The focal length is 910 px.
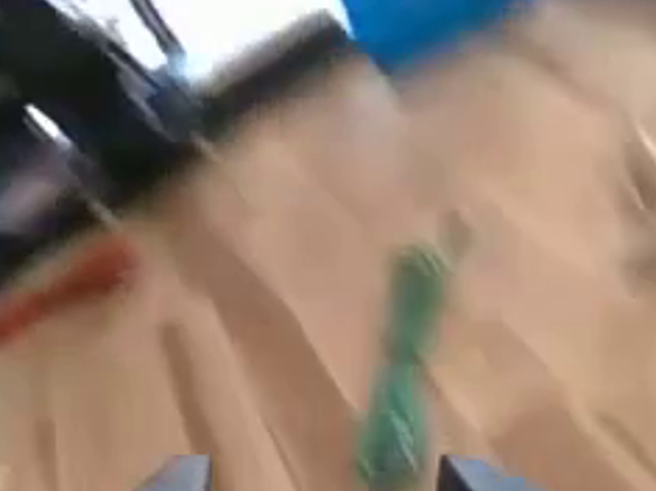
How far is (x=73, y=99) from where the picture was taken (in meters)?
0.77

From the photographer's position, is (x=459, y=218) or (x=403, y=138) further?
(x=403, y=138)

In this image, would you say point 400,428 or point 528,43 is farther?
point 528,43

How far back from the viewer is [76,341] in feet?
2.17

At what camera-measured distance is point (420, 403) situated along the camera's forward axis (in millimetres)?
447

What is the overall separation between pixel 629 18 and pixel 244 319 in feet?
1.06

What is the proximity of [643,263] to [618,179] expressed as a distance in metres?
0.07

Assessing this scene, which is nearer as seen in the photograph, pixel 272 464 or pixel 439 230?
pixel 272 464

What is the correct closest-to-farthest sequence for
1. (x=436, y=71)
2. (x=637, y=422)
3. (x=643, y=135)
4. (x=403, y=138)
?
(x=637, y=422) → (x=643, y=135) → (x=403, y=138) → (x=436, y=71)

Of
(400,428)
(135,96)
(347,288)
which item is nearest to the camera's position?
(400,428)

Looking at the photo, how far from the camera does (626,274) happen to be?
0.45 m

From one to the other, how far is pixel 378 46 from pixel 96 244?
0.29 meters

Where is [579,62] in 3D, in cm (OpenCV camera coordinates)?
(16.2, -11.7, 62.0)

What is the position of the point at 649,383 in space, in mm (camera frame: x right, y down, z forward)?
(135, 59, 392)

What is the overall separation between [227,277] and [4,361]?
0.21m

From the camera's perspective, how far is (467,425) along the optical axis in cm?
42.1

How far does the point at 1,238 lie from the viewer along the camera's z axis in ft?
2.63

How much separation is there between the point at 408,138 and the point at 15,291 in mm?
372

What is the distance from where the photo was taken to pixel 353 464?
0.44m

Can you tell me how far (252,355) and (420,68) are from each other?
0.29m

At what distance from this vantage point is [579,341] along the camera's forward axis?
430 millimetres

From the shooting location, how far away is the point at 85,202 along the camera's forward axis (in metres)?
0.81

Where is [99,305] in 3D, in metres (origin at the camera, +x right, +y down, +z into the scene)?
(-0.177, 0.047, 0.686)
